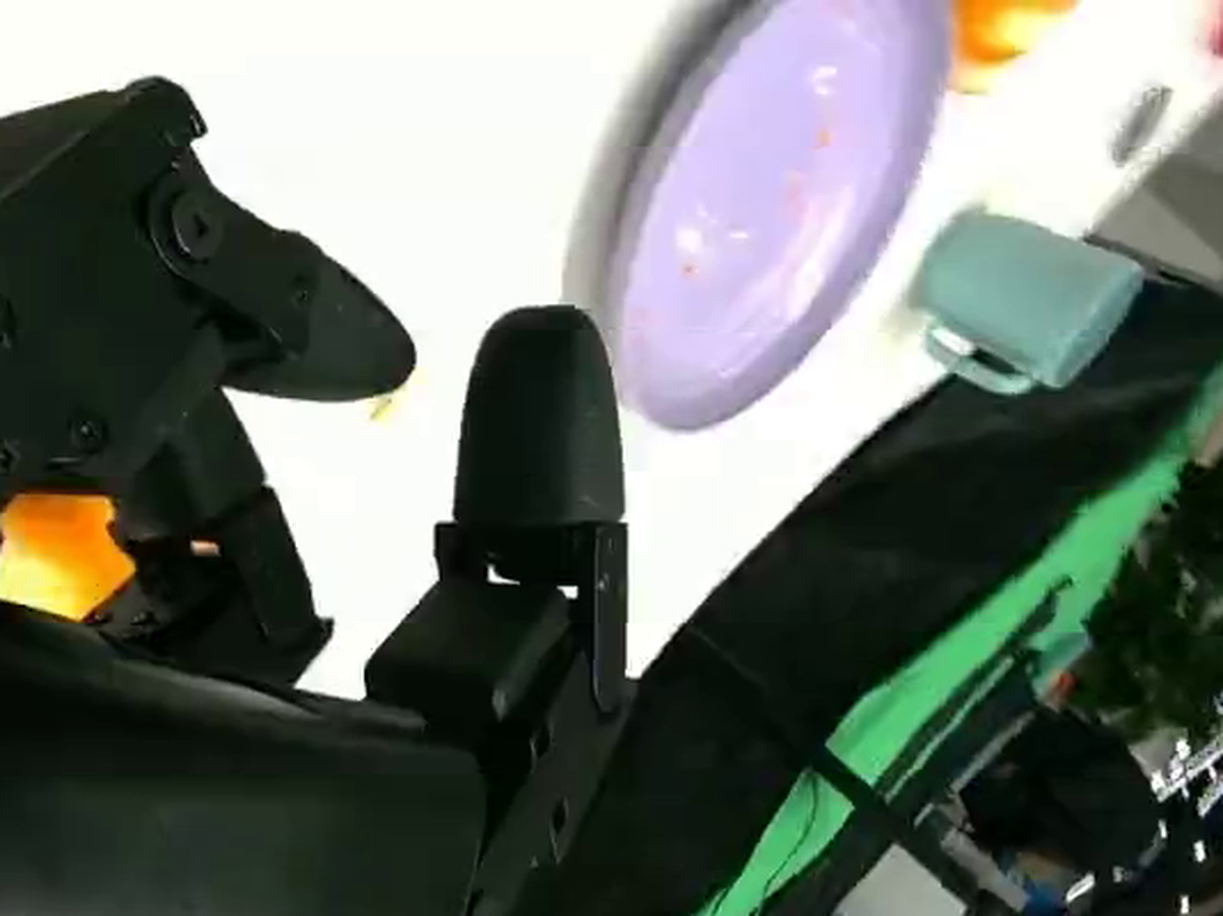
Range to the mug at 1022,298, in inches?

The estimated depth of the mug at 1022,298 from the camera is 19.8 inches.

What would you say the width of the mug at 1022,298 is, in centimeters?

The width across the mug at 1022,298 works out to 12.0 centimeters.

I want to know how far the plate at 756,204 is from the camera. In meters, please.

Looking through the camera, the plate at 756,204 is about 0.377 meters away.

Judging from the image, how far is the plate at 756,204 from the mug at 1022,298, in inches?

The plate at 756,204 and the mug at 1022,298 are 8.9 inches apart.

